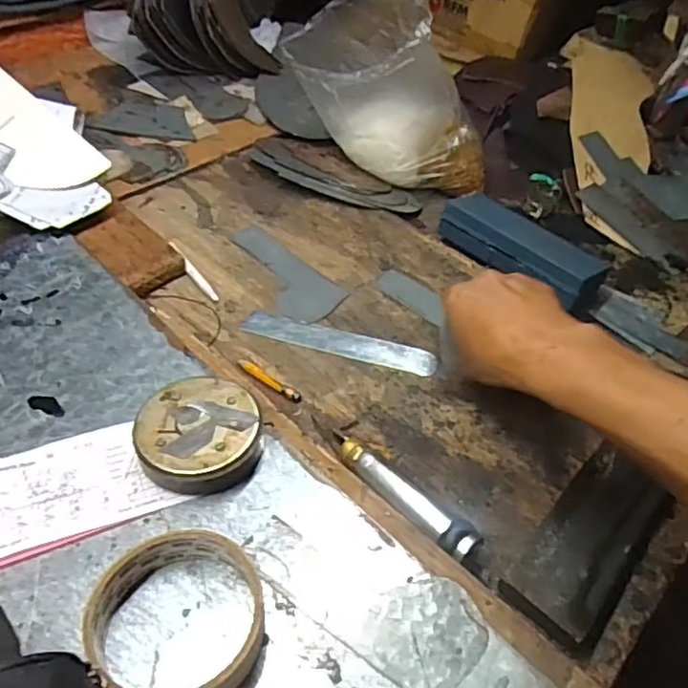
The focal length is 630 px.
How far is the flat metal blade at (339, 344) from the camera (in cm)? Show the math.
Edges: (244, 320), (438, 366)
Physical span ≈ 16.1 cm
Span in the image = sqrt((438 - 244)^2 + (366 - 320)^2) = 199 px
Depth = focal length * physical span / span in the image = 630 * 16.1 / 199 = 51.0 cm
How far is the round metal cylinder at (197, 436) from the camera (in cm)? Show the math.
Edges: (131, 433), (262, 433)
Physical span ≈ 8.1 cm
Span in the image = 262 - 131 = 131 px
Depth = focal length * physical span / span in the image = 630 * 8.1 / 131 = 39.0 cm
